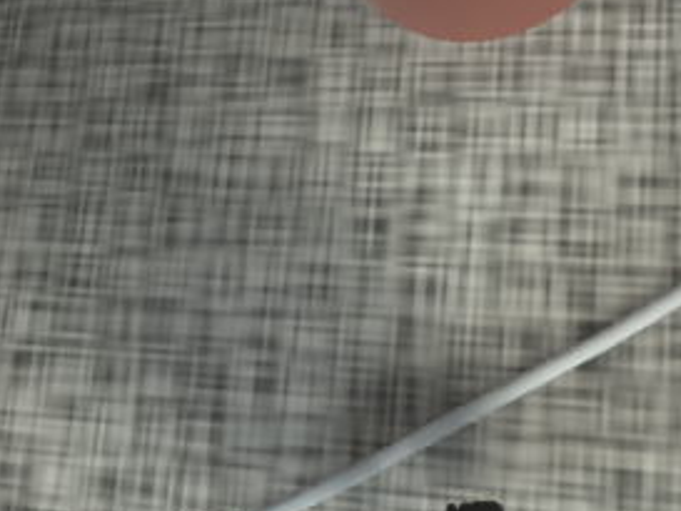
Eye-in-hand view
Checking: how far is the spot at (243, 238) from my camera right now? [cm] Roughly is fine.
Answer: 17 centimetres
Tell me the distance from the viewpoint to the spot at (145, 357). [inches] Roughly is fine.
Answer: 7 inches
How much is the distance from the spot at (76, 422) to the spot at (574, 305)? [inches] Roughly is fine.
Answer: 5 inches
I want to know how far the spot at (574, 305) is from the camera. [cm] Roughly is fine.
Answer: 13 centimetres
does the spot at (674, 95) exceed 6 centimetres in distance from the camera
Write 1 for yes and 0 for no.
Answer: 1
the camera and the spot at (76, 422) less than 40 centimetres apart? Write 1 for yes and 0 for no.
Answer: 1
